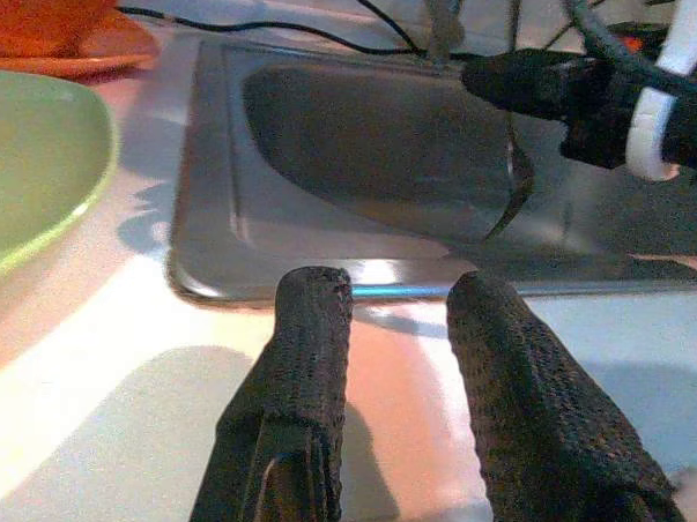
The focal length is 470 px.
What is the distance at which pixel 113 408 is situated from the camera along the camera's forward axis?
115mm

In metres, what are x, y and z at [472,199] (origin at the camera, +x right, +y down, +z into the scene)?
(0.146, -0.073, 0.549)

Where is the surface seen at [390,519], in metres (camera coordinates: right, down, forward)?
(0.010, 0.060, 0.106)

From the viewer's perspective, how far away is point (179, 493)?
0.335ft

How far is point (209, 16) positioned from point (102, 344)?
0.446 metres

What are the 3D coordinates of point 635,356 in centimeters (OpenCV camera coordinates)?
(10.5, 3.5, 16.7)

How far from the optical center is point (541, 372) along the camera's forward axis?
64mm

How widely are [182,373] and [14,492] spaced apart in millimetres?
42

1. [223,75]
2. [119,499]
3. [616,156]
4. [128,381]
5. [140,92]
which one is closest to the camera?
[119,499]

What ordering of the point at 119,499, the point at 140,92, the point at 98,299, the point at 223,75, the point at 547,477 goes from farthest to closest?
the point at 223,75 → the point at 140,92 → the point at 98,299 → the point at 119,499 → the point at 547,477

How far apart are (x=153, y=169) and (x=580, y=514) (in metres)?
0.208

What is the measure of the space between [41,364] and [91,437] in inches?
1.05

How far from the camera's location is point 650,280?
20.6 centimetres

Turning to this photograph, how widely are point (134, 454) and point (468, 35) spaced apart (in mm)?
546

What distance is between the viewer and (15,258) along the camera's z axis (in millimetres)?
118

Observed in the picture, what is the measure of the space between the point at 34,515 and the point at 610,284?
21.0 cm

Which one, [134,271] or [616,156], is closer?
[134,271]

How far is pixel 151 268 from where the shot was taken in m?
0.159

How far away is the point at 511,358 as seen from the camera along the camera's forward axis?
0.069 m

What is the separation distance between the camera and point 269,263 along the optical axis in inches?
6.69

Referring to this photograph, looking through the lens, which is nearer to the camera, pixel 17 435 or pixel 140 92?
pixel 17 435

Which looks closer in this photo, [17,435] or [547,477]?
[547,477]

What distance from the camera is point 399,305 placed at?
0.539 ft
